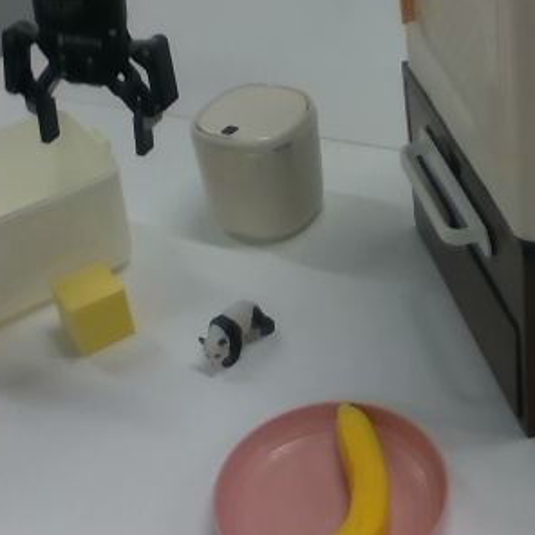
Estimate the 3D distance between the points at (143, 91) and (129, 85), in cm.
1.9
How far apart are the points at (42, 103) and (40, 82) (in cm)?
2.8
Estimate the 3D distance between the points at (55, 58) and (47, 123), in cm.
7.3
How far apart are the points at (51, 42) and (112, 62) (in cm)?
5.7
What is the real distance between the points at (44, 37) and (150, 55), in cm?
9.7
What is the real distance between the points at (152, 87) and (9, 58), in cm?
13.2
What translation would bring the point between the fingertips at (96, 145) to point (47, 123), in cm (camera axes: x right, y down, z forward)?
-4.3, -1.9, -0.1
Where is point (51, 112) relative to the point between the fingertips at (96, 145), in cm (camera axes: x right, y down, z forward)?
-4.0, -2.9, 0.3
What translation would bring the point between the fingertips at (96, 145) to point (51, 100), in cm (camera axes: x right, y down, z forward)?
-4.0, -4.0, 0.2
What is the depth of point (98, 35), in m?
0.90
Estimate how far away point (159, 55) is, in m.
0.90
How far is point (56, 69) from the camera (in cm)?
91.7
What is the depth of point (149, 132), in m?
0.93
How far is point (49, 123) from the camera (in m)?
0.96
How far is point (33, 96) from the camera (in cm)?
94.3
